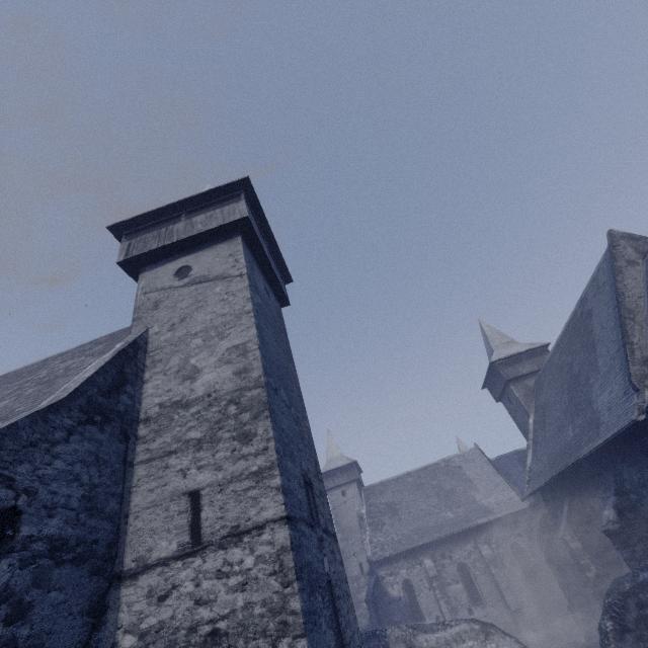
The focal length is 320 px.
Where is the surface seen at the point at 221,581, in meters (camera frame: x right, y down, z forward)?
(-1.37, 3.43, 4.31)

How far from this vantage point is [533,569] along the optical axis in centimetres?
2366

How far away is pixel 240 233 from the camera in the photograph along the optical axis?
909 centimetres

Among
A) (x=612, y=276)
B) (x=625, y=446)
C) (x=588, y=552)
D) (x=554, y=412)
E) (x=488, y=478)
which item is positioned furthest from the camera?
(x=488, y=478)

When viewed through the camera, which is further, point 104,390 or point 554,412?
point 554,412

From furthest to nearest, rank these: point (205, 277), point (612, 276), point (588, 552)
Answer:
1. point (588, 552)
2. point (612, 276)
3. point (205, 277)

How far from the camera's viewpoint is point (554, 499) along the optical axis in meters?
16.8

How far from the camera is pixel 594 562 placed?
540 inches

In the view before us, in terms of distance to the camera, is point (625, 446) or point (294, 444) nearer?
point (294, 444)

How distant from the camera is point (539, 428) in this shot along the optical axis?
19516 mm

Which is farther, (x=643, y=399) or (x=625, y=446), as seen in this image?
(x=625, y=446)

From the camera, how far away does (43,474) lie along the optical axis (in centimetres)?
410

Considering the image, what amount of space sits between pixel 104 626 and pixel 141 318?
18.8 ft

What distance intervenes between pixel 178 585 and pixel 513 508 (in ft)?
95.9

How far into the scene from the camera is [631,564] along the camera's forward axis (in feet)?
34.9

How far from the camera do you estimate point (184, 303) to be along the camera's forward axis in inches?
309

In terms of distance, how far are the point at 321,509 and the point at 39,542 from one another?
14.9ft

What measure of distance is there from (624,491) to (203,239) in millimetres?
16333

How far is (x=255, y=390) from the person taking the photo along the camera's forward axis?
5.91 metres

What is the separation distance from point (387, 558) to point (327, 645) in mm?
26371

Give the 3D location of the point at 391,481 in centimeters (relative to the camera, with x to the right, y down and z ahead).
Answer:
(677, 1584, 3259)

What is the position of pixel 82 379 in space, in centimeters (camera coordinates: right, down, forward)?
(-401, 92, 538)

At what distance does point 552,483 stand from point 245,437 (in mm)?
17955
